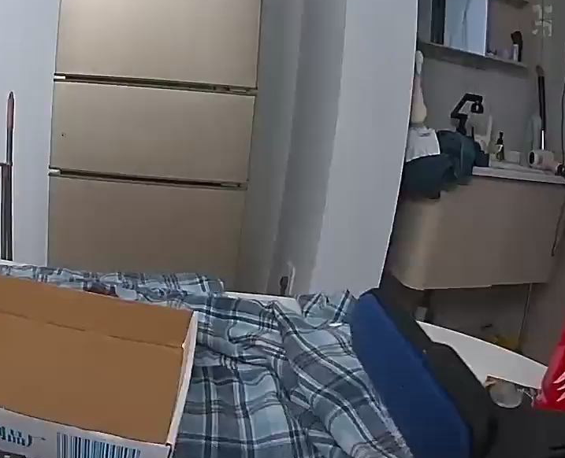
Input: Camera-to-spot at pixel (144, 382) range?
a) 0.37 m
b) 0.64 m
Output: a) 0.37 m
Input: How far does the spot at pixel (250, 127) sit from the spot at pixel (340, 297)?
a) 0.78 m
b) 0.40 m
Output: a) 0.78 m
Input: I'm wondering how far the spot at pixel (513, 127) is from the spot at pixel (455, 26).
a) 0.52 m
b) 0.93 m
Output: a) 0.52 m
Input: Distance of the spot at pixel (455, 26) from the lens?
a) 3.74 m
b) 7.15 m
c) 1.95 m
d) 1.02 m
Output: c) 1.95 m
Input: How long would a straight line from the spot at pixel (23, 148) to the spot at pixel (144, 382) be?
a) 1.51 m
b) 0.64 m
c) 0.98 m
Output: a) 1.51 m
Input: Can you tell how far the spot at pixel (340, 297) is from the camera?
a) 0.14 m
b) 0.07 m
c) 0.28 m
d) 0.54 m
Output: d) 0.54 m
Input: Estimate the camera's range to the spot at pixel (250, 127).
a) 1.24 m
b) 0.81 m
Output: a) 1.24 m
